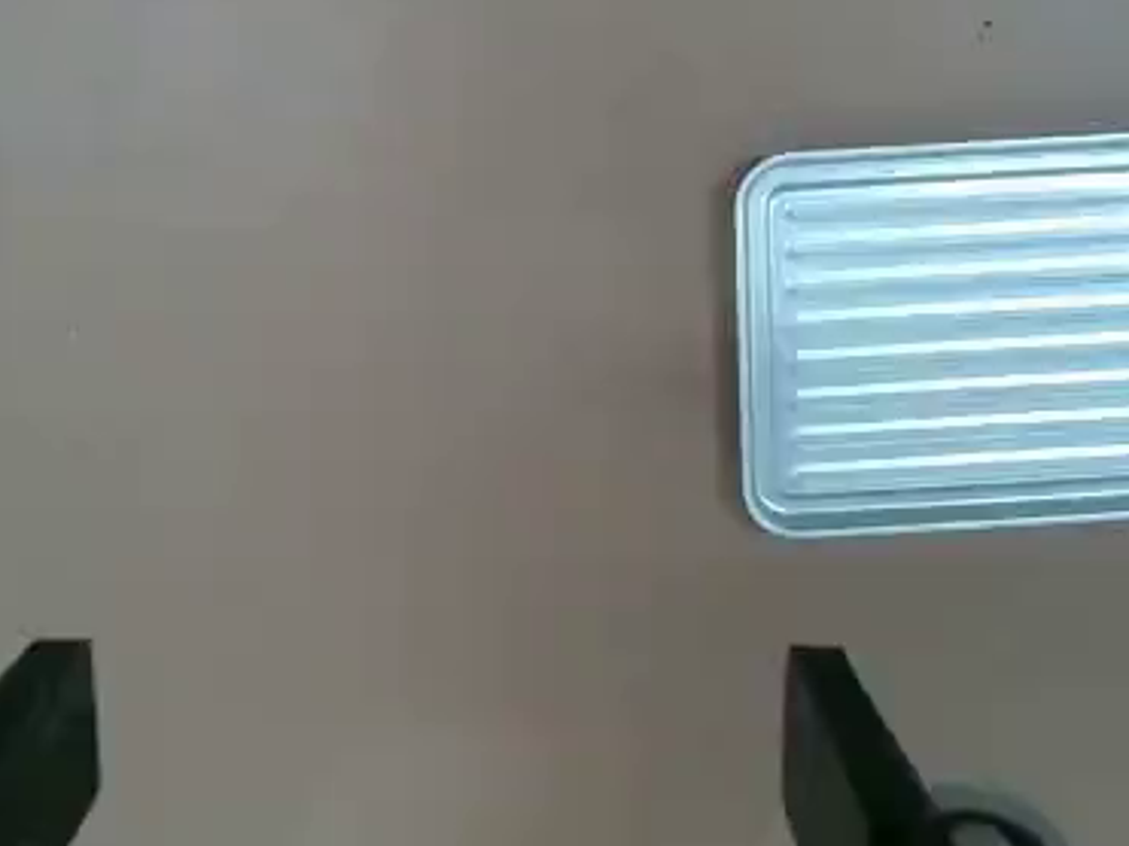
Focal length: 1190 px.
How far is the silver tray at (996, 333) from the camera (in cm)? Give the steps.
Actual span ≈ 19.6 cm
Edge pixels: (989, 143), (1006, 523)
Apparent span = √((1006 - 989)² + (523 - 143)²) = 380 px
Distance = focal length × actual span / apparent span = 1190 × 19.6 / 380 = 61.4 cm
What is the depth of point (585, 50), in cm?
58.5
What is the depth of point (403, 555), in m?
0.626
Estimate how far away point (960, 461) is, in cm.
61.1
